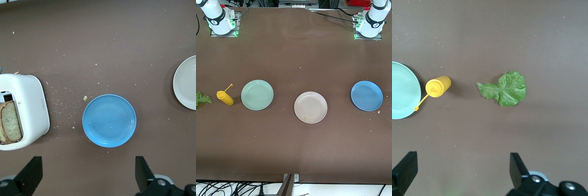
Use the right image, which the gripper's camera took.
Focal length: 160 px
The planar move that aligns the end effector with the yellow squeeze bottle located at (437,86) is 0.081 m to the left and 0.062 m up.
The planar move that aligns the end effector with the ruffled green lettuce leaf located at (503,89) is 0.110 m to the right and 0.048 m up.
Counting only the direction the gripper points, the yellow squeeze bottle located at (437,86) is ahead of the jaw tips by 0.242 m.
